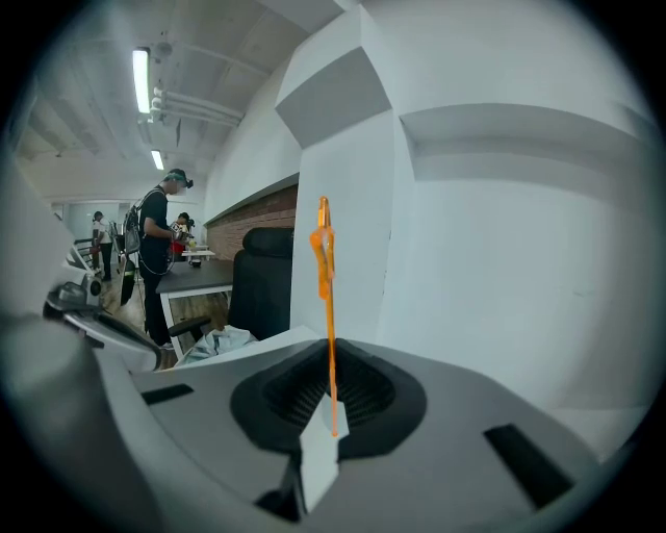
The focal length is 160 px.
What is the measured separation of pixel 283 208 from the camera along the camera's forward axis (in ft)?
3.286

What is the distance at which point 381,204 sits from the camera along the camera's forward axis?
367 mm

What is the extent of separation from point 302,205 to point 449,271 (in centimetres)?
55.4

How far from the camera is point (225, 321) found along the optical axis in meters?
1.803

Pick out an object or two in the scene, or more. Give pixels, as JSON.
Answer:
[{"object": "star stick", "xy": [324, 270]}]

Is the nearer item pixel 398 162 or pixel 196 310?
pixel 398 162

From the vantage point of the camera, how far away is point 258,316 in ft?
2.548

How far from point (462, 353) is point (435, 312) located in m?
0.162

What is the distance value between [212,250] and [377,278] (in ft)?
13.425

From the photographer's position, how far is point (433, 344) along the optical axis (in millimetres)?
430

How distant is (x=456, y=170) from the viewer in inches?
14.29

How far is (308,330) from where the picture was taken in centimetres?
54.6

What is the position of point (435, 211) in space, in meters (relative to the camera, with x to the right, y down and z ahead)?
(0.316, -0.160, 0.422)

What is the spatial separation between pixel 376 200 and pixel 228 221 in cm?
241.5

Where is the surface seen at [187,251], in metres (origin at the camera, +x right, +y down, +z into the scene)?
(-2.680, -0.224, 2.283)

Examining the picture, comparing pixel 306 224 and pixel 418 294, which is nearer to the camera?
pixel 418 294

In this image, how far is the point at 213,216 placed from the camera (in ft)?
7.783

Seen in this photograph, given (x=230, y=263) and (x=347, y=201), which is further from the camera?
(x=230, y=263)
